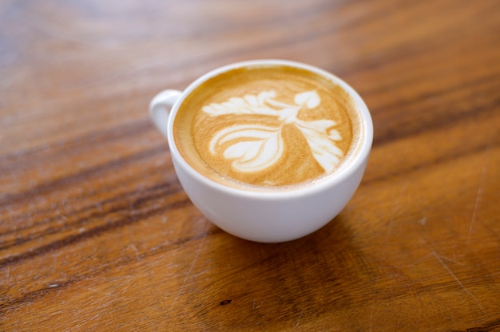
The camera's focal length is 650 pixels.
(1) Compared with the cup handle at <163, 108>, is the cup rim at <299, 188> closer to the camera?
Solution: yes
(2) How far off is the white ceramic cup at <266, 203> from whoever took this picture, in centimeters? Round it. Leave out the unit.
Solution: 29
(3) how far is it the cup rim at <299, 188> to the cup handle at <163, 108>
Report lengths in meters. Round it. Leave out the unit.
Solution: 0.10
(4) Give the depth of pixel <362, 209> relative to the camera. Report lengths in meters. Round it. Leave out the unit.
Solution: 0.35
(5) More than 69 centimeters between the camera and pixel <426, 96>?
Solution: no
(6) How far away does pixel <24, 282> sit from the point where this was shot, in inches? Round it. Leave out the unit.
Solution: 13
